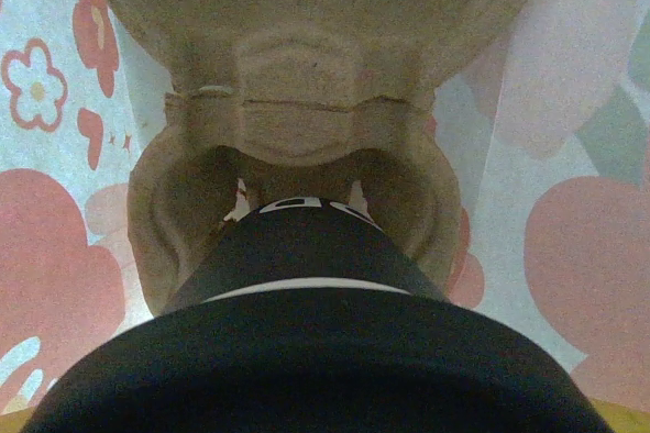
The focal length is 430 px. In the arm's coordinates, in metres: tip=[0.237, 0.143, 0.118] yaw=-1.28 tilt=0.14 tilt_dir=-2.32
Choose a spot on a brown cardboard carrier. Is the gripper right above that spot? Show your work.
Brown cardboard carrier: pixel (321, 113)
Where the gripper would land: (294, 195)
Gap right in the picture ≈ 0.009 m
Gap up in the picture ≈ 0.042 m
Picture right, in the arm's axes = (cos(yaw), sin(yaw)) = (cos(-1.28), sin(-1.28)) = (0.287, -0.958)
Picture up, in the arm's axes = (-sin(yaw), cos(yaw)) = (0.958, 0.287)
Move = gap right × picture right + gap up × picture up = 0.009 × (0.287, -0.958) + 0.042 × (0.958, 0.287) = (0.043, 0.003) m
Goal = tip + move = (0.237, 0.143) + (0.043, 0.003) = (0.280, 0.146) m
Length of the move = √(0.043² + 0.003²) = 0.043 m
Lined up (within 0.02 m)? 0.043 ≥ 0.02, so no
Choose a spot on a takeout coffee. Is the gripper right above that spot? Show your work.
Takeout coffee: pixel (310, 422)
Where the gripper would land: (294, 195)
Gap right in the picture ≈ -0.002 m
Gap up in the picture ≈ 0.037 m (as if seen from straight overhead; perspective puts the point's pixel below the landing spot)
Picture right, in the arm's axes = (cos(yaw), sin(yaw)) = (cos(-1.28), sin(-1.28)) = (0.287, -0.958)
Picture up, in the arm's axes = (-sin(yaw), cos(yaw)) = (0.958, 0.287)
Move = gap right × picture right + gap up × picture up = -0.002 × (0.287, -0.958) + 0.037 × (0.958, 0.287) = (0.035, 0.013) m
Goal = tip + move = (0.237, 0.143) + (0.035, 0.013) = (0.272, 0.156) m
Length of the move = √(0.035² + 0.013²) = 0.037 m
Lined up (within 0.02 m)? 0.037 ≥ 0.02, so no
